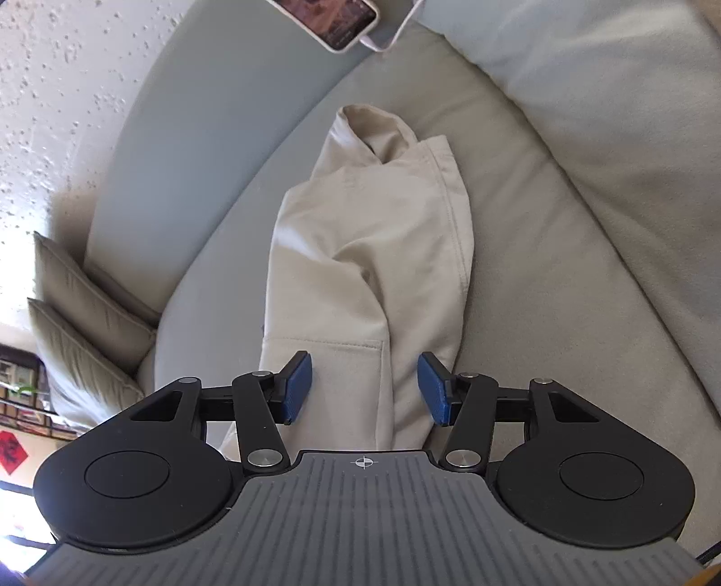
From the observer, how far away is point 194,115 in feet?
1.36

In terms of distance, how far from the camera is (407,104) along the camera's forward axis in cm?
26.5

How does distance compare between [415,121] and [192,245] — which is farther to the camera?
[192,245]

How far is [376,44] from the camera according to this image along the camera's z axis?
330 millimetres

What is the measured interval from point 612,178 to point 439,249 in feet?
0.34

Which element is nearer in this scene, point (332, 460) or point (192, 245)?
point (332, 460)

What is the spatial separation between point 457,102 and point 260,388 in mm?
254

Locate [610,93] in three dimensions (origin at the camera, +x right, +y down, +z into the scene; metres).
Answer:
(0.123, -0.098, 0.117)

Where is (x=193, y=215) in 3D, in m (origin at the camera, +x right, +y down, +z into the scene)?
(-0.318, -0.127, 0.539)

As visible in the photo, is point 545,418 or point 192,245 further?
point 192,245

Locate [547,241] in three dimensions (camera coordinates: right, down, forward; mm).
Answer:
(92, -23, 156)

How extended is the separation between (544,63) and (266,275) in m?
0.32

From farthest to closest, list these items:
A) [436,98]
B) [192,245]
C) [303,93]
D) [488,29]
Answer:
[192,245], [303,93], [436,98], [488,29]

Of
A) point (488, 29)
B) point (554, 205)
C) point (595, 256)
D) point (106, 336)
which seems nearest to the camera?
point (595, 256)

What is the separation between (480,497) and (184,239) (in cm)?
66.3

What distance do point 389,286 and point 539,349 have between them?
7.9 cm

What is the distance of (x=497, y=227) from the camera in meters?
0.18

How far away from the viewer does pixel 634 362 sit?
11.3 centimetres

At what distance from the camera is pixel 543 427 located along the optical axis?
6.4 centimetres

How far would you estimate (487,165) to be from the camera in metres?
0.20

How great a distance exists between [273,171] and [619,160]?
0.38m

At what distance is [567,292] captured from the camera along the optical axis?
0.467 ft

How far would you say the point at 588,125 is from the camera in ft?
0.46
